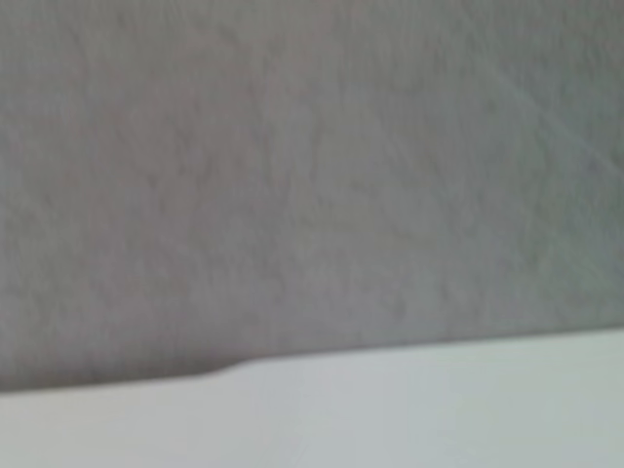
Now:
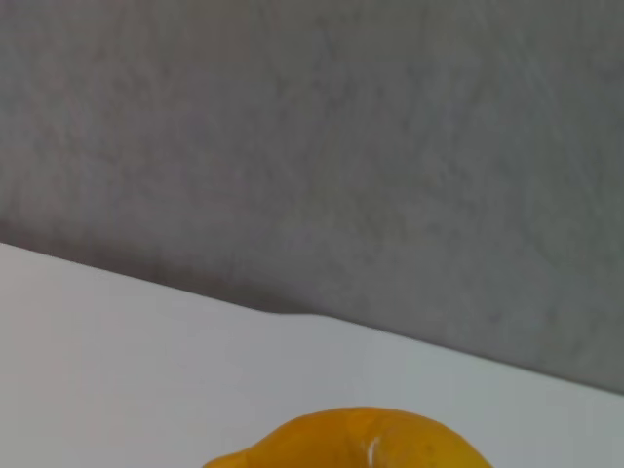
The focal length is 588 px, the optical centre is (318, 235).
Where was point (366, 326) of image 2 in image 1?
[300, 363]
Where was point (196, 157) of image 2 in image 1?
[99, 266]
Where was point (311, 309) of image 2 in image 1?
[248, 366]
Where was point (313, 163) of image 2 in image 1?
[203, 236]
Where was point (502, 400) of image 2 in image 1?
[430, 384]
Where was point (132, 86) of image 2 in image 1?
[21, 223]
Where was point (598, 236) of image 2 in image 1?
[456, 218]
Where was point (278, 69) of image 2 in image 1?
[146, 167]
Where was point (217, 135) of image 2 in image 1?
[112, 240]
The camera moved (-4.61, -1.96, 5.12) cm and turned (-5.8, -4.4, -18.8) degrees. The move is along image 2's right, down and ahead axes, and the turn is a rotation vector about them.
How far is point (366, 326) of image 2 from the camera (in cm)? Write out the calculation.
Match in image 1: (300, 363)
Lens distortion: small
Without the rotation = (300, 363) rotated by (5.8, 4.4, 18.8) degrees = (314, 298)
Shift in x = 314 - 366 = -52 px
Pixels from centre = 314 - 318 = -4 px
Depth = (focal length · move right - pixels from centre · move ahead) / shift = (588 · (-4.61) - (-4) · 5.12) / (-52) = (-2710.68 - (-20.48)) / (-52) = -2690.2 / (-52) = 51.7 cm
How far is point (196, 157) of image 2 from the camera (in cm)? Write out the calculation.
Match in image 1: (99, 266)
Lens distortion: small
Without the rotation = (99, 266) rotated by (5.8, 4.4, 18.8) degrees = (159, 144)
Shift in x = 159 - 196 = -37 px
Pixels from centre = 159 - 318 = -159 px
Depth = (focal length · move right - pixels from centre · move ahead) / shift = (588 · (-4.61) - (-159) · 5.12) / (-37) = (-2710.68 - (-814.08)) / (-37) = -1896.6 / (-37) = 51.3 cm
